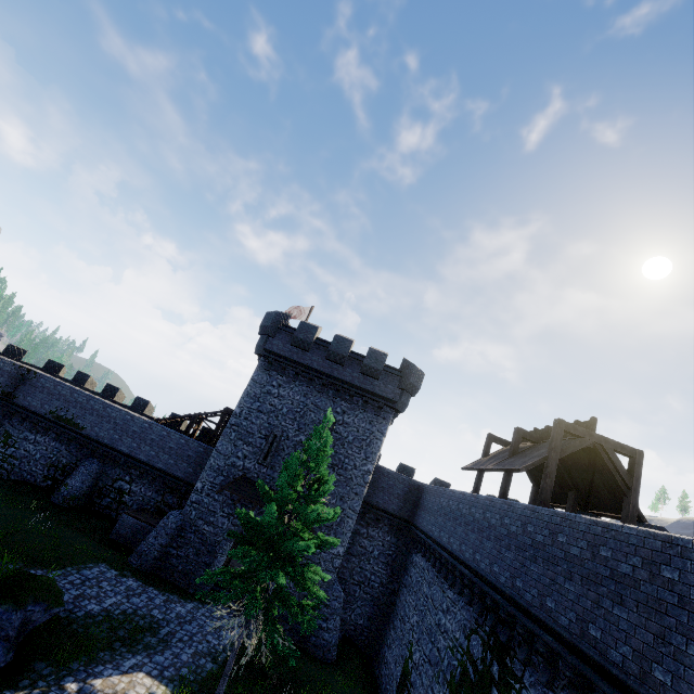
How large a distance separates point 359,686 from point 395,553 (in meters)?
6.99

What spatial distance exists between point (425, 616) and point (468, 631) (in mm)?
4863

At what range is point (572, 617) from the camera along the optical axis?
24.8 feet

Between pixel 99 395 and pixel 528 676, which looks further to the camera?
pixel 99 395

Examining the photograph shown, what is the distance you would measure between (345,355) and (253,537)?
12.4 meters

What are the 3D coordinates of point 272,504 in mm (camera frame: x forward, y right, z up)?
(12414, -2657, -5645)

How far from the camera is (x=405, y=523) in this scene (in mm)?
23234

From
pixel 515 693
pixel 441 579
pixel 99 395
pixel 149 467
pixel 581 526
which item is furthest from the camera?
pixel 99 395

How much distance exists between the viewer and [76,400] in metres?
25.7

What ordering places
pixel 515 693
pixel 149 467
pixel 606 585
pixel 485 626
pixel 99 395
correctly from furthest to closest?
pixel 99 395, pixel 149 467, pixel 485 626, pixel 515 693, pixel 606 585

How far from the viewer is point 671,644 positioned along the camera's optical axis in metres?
5.51

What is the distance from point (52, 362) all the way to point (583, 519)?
38850 mm

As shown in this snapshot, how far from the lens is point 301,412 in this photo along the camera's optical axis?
22875 mm

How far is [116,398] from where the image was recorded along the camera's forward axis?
3044 centimetres

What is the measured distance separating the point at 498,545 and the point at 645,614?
19.0 ft

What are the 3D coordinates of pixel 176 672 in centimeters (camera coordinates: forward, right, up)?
(1284, -632, -1206)

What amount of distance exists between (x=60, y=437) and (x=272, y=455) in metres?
16.6

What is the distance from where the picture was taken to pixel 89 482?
23812mm

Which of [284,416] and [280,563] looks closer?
[280,563]

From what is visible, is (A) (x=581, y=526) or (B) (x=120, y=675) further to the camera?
(B) (x=120, y=675)

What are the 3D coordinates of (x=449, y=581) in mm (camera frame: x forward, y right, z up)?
(14812, 4374, -10022)

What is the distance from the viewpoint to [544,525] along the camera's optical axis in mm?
9633

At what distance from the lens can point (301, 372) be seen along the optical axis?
77.9 ft
